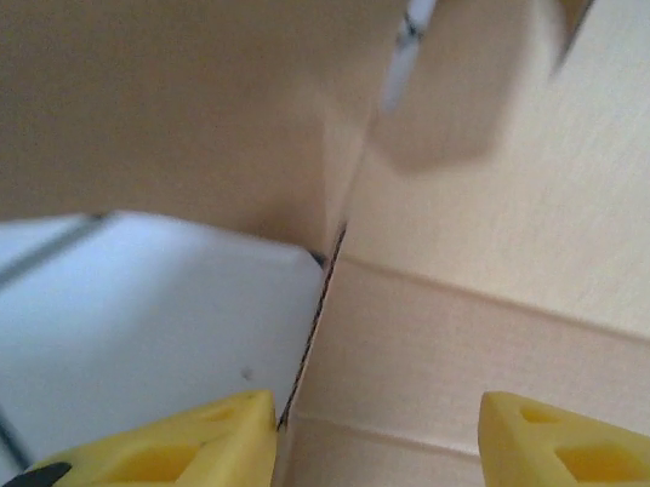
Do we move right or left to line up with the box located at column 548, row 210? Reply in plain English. Hmm, right.
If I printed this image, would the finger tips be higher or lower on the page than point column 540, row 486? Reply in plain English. In the image, the finger tips appear higher than point column 540, row 486.
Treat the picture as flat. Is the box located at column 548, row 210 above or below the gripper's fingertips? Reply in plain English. In the picture, the box located at column 548, row 210 is above the gripper's fingertips.
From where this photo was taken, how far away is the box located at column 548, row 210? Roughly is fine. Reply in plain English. Roughly 13 cm from the viewpoint.
